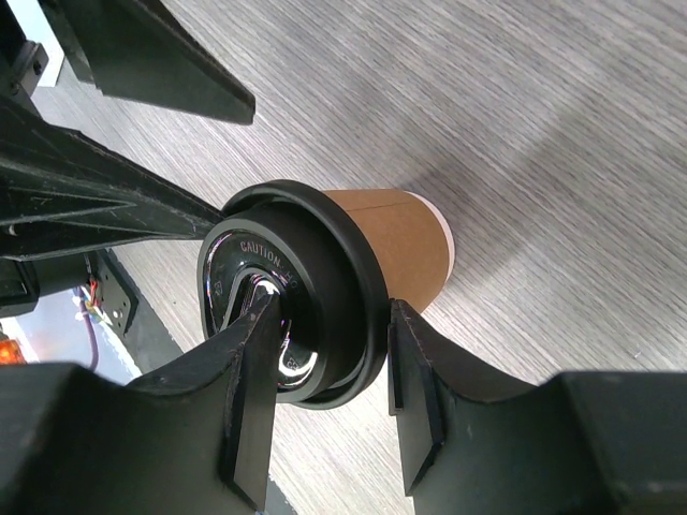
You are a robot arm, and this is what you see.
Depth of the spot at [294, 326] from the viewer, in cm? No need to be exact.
About 14 centimeters

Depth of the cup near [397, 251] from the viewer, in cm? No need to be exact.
About 16 centimeters

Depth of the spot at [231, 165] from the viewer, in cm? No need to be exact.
About 30 centimeters

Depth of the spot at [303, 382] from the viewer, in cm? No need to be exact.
About 14 centimeters

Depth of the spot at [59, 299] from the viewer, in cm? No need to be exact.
About 61 centimeters

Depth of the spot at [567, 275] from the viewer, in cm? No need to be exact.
About 18 centimeters

